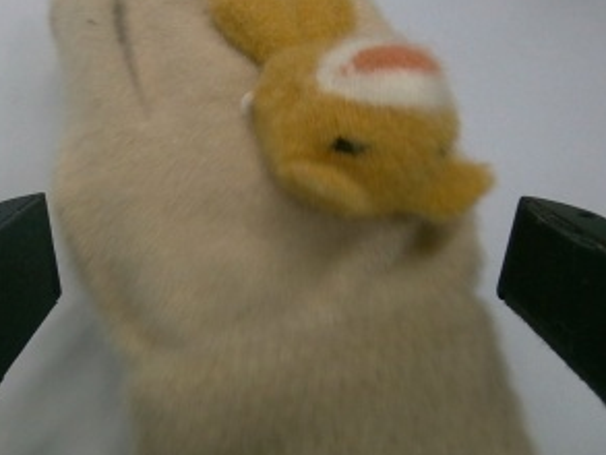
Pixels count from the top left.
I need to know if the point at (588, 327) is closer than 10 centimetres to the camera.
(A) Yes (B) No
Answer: (A) Yes
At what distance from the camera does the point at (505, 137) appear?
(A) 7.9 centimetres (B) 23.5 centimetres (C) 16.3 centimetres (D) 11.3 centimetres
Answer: (C) 16.3 centimetres
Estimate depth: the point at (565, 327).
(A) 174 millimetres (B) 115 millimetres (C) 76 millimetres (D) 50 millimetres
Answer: (C) 76 millimetres
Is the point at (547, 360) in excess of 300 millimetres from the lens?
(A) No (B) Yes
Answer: (A) No
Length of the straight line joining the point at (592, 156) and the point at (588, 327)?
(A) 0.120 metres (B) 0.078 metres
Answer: (A) 0.120 metres
